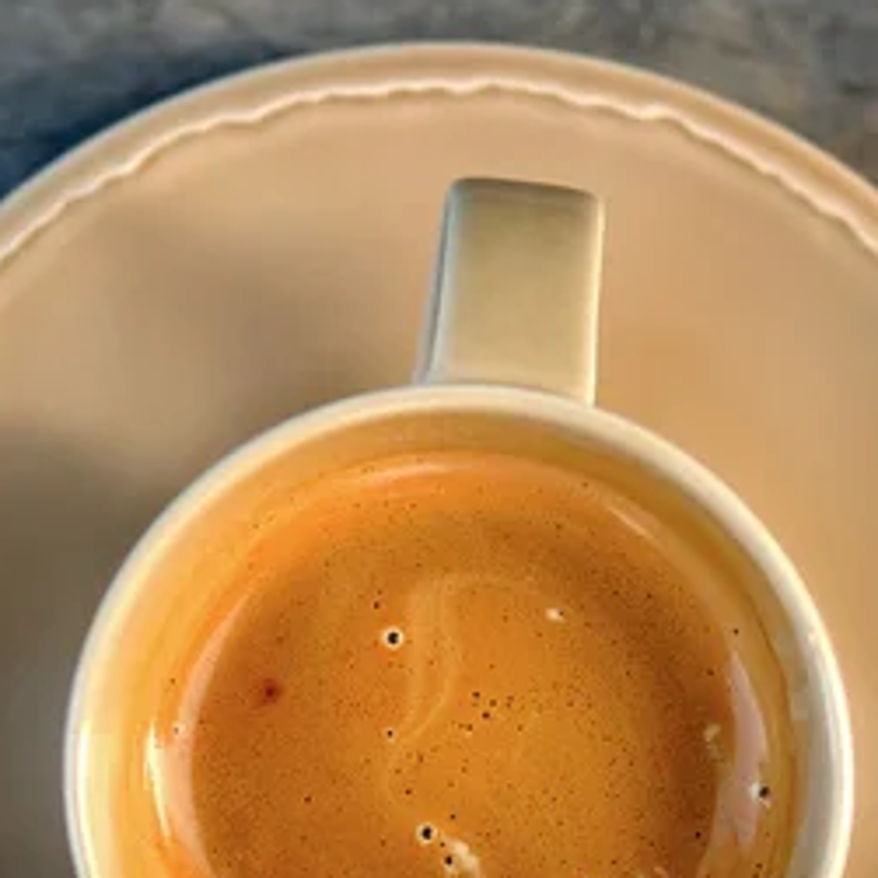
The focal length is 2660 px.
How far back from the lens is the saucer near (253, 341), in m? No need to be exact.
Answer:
The camera is 0.29 m from the saucer near (253, 341).
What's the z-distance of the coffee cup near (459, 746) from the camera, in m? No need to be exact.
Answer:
0.30 m, roughly.
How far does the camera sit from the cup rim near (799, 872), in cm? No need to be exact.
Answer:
That's 27 cm.
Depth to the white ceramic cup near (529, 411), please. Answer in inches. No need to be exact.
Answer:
Around 10 in.
